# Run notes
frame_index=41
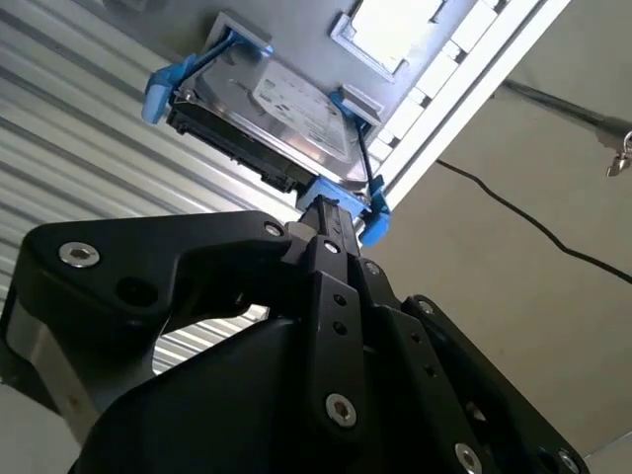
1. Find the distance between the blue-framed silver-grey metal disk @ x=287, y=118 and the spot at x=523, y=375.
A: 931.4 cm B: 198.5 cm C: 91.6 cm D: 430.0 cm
B: 198.5 cm
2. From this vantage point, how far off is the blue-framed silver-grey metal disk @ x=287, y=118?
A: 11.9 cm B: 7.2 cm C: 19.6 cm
C: 19.6 cm
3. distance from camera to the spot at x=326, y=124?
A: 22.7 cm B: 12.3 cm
A: 22.7 cm
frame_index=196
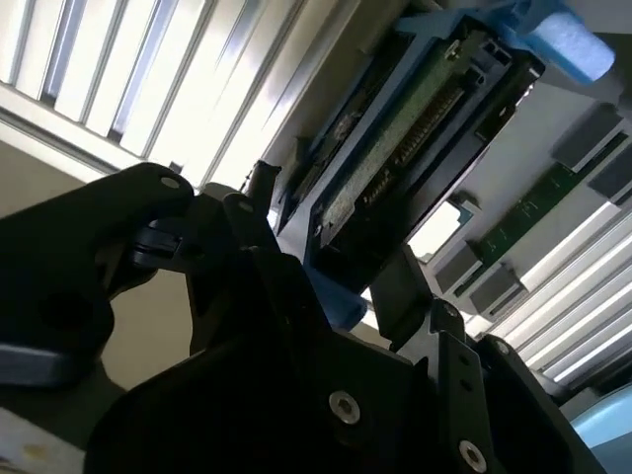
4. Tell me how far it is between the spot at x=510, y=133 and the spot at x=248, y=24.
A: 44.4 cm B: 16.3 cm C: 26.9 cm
B: 16.3 cm
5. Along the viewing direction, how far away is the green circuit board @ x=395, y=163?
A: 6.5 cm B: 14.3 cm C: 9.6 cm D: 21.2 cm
C: 9.6 cm
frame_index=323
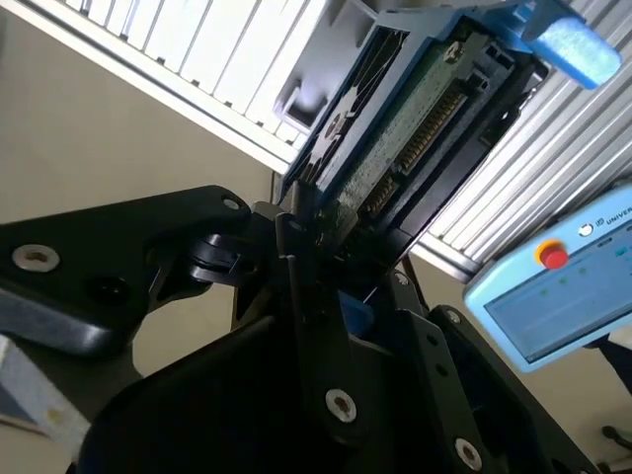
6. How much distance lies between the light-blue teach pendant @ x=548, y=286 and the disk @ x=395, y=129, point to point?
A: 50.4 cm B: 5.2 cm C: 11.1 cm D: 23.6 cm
A: 50.4 cm
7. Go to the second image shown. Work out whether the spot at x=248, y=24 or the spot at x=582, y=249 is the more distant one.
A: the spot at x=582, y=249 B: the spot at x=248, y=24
A: the spot at x=582, y=249
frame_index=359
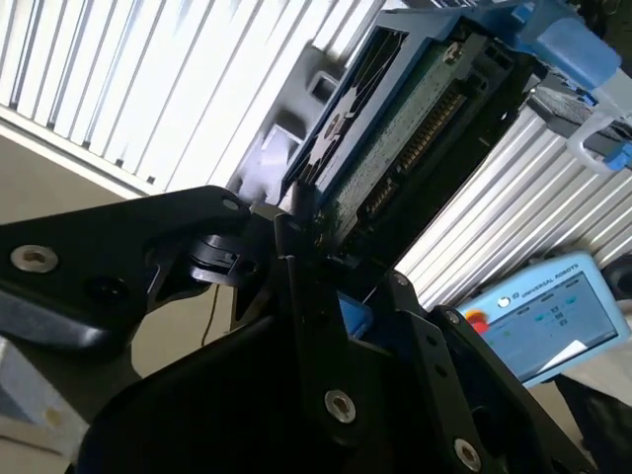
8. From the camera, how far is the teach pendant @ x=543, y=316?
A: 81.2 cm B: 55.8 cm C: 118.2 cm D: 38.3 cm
B: 55.8 cm
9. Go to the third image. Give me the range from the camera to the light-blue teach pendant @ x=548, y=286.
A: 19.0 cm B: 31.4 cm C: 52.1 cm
C: 52.1 cm
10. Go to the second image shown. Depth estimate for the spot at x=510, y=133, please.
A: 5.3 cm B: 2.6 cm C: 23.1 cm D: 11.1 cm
C: 23.1 cm
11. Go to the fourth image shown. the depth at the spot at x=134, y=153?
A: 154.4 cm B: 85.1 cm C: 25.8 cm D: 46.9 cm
D: 46.9 cm
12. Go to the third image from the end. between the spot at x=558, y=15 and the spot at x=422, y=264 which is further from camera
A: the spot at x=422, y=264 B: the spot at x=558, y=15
A: the spot at x=422, y=264
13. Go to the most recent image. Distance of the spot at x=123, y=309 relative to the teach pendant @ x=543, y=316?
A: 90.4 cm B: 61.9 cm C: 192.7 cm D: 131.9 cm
B: 61.9 cm
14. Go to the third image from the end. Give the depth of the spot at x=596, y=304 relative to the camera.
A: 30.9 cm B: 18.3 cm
A: 30.9 cm
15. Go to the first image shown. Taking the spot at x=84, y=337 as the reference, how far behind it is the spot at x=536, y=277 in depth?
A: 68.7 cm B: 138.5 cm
B: 138.5 cm
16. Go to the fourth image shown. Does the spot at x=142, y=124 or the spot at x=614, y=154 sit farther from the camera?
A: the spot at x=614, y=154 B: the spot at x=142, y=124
B: the spot at x=142, y=124
